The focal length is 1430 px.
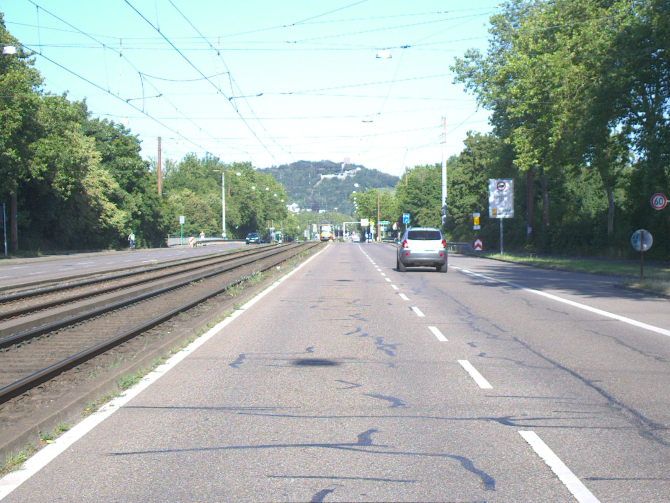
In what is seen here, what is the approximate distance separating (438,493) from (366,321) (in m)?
15.6

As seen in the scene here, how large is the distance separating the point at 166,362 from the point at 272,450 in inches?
240

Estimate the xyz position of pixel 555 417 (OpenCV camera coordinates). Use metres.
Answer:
(1.82, 1.36, 11.82)

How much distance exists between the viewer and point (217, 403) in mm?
12588

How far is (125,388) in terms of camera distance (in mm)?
13103

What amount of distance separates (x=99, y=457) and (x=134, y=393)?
11.8ft

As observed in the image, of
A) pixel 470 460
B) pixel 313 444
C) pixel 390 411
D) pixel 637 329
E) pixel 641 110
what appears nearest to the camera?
pixel 470 460

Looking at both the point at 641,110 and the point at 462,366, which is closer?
the point at 462,366

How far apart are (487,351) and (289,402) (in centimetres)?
597

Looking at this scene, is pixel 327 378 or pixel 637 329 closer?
pixel 327 378

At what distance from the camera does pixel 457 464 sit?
9.47 metres

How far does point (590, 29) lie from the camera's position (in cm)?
7269

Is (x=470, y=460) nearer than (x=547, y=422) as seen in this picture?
Yes

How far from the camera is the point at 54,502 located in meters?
8.00

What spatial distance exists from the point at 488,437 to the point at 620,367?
19.7 ft

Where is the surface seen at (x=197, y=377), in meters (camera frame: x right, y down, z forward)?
(-1.41, 1.29, 14.75)

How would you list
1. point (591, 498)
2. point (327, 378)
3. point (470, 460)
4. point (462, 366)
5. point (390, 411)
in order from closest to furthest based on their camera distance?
1. point (591, 498)
2. point (470, 460)
3. point (390, 411)
4. point (327, 378)
5. point (462, 366)

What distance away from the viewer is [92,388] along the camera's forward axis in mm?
13803

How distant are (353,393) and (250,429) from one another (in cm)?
258

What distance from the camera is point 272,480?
8.80m

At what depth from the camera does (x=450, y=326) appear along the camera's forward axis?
22.6 metres

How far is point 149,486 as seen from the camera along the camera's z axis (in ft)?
28.2

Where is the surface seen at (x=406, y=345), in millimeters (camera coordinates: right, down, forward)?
(955, 1236, 19049)
